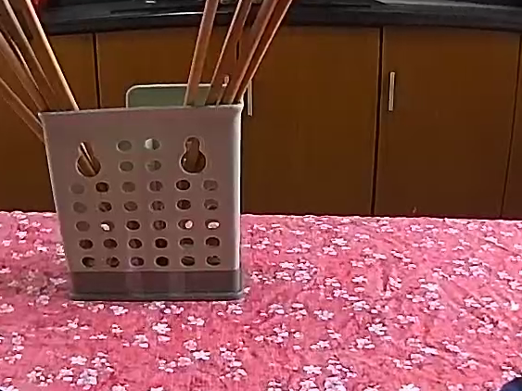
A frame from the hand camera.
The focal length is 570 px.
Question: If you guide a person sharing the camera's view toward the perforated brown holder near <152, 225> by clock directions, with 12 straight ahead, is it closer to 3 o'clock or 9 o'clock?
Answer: 9 o'clock

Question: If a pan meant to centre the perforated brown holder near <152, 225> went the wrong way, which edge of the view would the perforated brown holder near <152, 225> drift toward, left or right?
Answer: left

